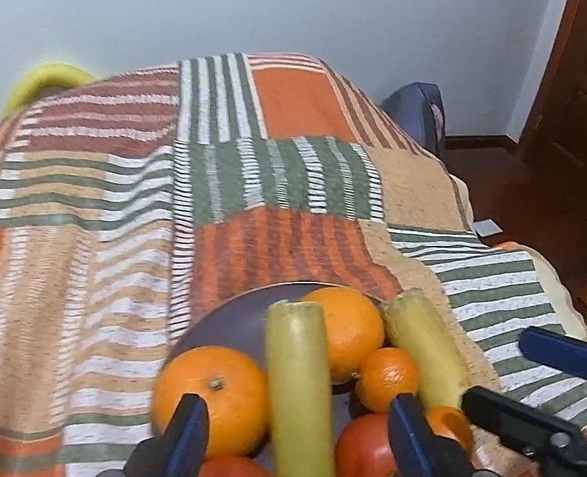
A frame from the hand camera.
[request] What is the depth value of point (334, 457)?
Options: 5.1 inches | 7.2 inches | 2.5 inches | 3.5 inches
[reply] 7.2 inches
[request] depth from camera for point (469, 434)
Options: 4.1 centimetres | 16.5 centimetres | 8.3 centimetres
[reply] 16.5 centimetres
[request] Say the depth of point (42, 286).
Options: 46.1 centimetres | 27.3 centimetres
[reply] 27.3 centimetres
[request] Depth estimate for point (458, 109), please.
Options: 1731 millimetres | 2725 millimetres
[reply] 1731 millimetres
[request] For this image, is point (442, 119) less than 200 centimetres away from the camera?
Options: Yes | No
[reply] Yes
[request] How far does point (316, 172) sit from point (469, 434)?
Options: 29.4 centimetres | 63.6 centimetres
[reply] 29.4 centimetres
